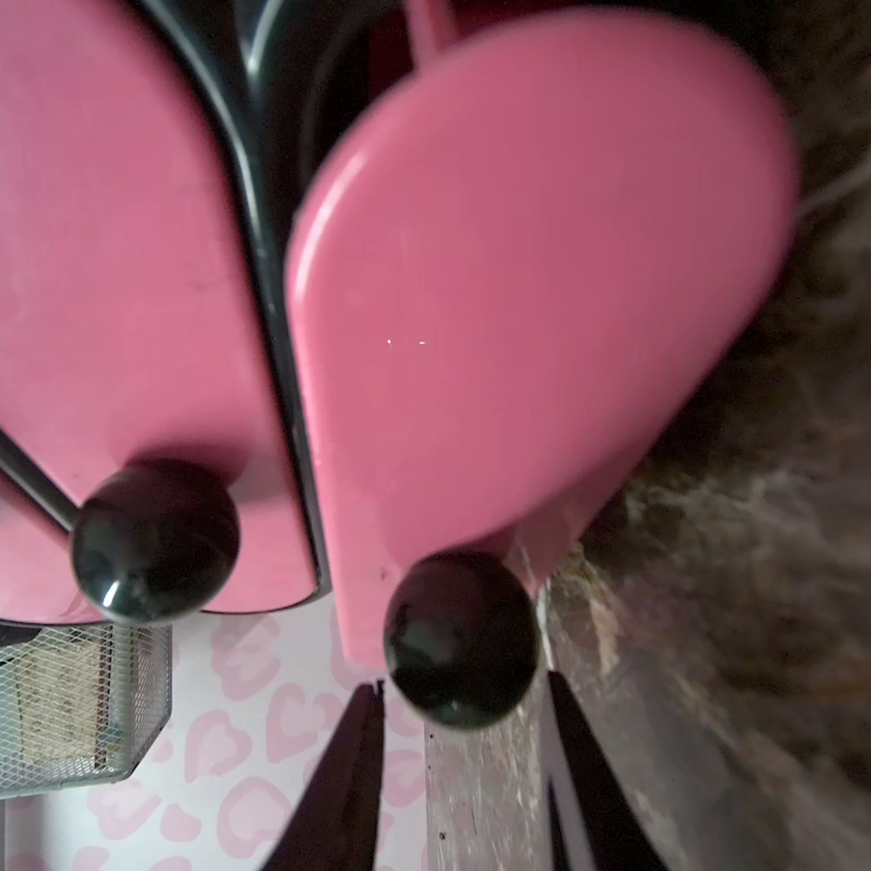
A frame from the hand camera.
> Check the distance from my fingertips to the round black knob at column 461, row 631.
2.0 centimetres.
